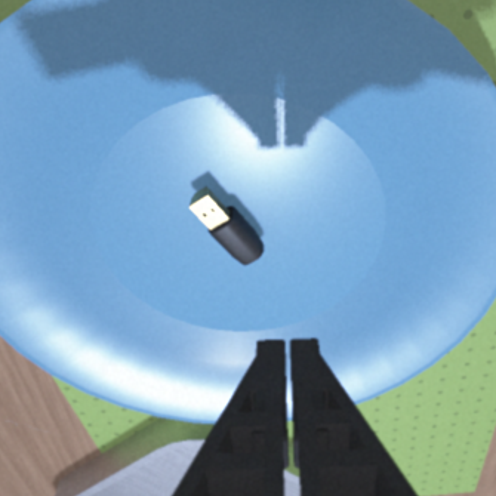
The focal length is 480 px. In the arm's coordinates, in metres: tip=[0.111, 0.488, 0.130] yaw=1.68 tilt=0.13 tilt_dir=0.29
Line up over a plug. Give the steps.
Plug: at (227, 227)
Where the gripper would land: (279, 206)
Error right in the image ~ -0.018 m
Error up in the image ~ 0.000 m
Image right, in the arm's axes = (cos(yaw), sin(yaw)) = (cos(1.68), sin(1.68)) = (-0.109, 0.994)
Image up, in the arm's axes = (-sin(yaw), cos(yaw)) = (-0.994, -0.109)
Move = error right * image right + error up * image up = -0.018 * (-0.109, 0.994) + 0.000 * (-0.994, -0.109) = (0.002, -0.018) m
Target = tip + move = (0.111, 0.488) + (0.002, -0.018) = (0.113, 0.470) m
Length of the move = sqrt(0.002**2 + (-0.018)**2) = 0.018 m
Lined up already (within 0.02 m)? 0.018 < 0.02, so yes
